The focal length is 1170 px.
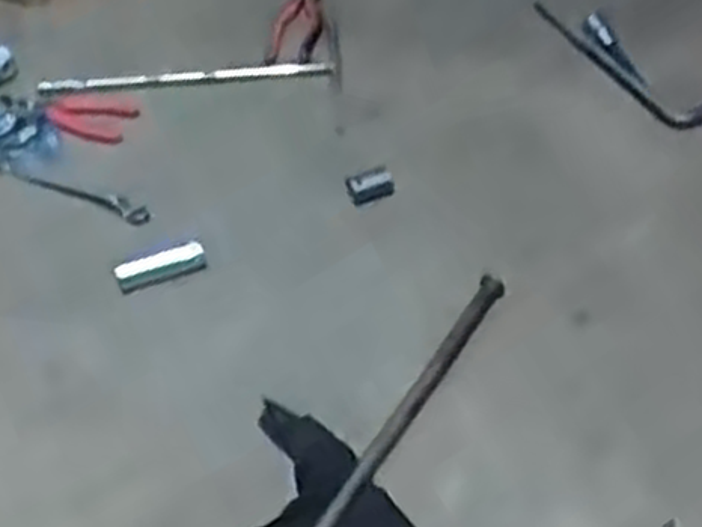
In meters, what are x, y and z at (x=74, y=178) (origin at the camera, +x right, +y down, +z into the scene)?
(-0.270, -0.083, 1.130)

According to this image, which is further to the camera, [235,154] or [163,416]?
[235,154]

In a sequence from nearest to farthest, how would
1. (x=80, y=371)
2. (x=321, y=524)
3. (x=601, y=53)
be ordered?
(x=321, y=524) → (x=80, y=371) → (x=601, y=53)

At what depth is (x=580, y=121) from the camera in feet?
4.233

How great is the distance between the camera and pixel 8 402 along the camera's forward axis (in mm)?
925

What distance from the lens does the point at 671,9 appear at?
1192 mm

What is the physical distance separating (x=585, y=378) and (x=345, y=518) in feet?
0.698

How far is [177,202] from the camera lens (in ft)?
3.590

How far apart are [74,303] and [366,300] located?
25.4 cm

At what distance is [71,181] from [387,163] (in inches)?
12.10

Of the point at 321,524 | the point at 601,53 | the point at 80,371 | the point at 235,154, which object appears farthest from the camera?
the point at 601,53

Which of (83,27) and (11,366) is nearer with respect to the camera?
(11,366)

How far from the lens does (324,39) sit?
4.179 ft

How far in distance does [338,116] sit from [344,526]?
51.5 centimetres

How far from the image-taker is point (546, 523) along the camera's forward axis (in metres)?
0.842

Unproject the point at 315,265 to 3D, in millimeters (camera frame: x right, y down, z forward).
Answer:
(-32, 2, 1038)

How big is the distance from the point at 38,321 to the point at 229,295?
0.166 m

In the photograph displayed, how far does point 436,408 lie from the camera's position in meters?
0.901

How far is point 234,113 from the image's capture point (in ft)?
3.904

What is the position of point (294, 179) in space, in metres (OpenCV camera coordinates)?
(-0.055, -0.080, 1.126)

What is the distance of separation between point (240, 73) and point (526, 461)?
55.6 centimetres

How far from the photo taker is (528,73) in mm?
1343

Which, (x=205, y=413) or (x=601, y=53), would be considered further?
(x=601, y=53)
